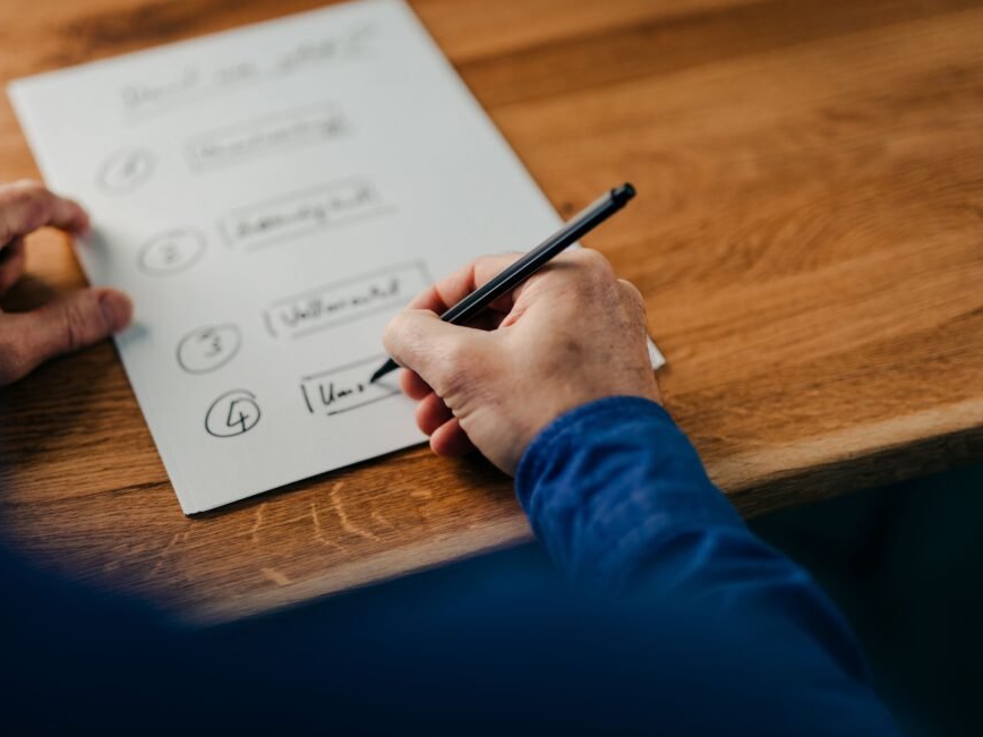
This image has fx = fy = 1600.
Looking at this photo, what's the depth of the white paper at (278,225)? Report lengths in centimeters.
74.3
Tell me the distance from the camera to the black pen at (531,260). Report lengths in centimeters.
63.5
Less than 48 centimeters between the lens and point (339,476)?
No
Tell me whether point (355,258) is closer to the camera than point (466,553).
No
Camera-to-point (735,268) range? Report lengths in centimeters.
71.1
